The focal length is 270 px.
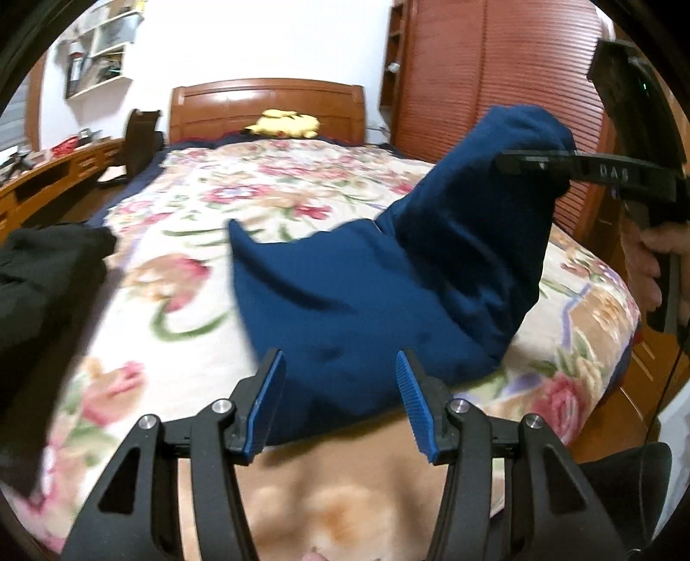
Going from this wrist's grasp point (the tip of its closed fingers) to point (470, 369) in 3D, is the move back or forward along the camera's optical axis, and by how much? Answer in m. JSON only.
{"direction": "forward", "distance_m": 0.073}

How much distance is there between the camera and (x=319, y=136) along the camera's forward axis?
1.589 m

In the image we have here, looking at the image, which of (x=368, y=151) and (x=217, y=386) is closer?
(x=217, y=386)

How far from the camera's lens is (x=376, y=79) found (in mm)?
1705

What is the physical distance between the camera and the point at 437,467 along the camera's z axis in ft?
0.487

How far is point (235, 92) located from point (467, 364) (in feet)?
6.715

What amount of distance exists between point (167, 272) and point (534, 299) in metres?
0.461

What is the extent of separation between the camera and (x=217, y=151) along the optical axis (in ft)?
4.097

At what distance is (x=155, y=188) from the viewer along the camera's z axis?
73.8cm

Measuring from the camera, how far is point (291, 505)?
0.398 ft

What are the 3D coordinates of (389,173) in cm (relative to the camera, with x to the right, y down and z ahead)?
(19.2, -46.8, 101.5)

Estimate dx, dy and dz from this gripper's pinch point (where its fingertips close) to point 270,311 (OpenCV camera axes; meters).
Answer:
(-0.068, -0.012, 0.115)

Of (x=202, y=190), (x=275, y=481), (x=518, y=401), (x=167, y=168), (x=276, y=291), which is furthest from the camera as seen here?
(x=167, y=168)

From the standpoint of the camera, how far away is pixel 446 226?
22.1 cm

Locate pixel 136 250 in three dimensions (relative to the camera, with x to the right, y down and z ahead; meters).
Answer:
(-0.386, -0.069, 0.383)

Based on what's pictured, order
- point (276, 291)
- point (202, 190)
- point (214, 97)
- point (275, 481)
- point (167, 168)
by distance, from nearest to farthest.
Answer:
point (275, 481), point (276, 291), point (202, 190), point (167, 168), point (214, 97)

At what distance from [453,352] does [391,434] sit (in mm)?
85

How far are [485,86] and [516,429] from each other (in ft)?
4.641

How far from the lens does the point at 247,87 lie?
1.398 metres

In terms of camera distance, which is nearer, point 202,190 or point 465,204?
point 465,204

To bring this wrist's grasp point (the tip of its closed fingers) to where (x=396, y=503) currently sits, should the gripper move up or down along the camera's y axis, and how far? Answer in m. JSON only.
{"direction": "down", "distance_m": 0.105}

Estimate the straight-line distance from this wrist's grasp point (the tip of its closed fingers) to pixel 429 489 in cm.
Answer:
11.8

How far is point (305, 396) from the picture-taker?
0.158 metres

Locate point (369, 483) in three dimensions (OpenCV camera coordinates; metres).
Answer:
(0.018, 0.130, 0.140)

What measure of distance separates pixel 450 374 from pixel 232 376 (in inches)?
7.38

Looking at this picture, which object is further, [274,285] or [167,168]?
[167,168]

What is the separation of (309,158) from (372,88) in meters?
1.177
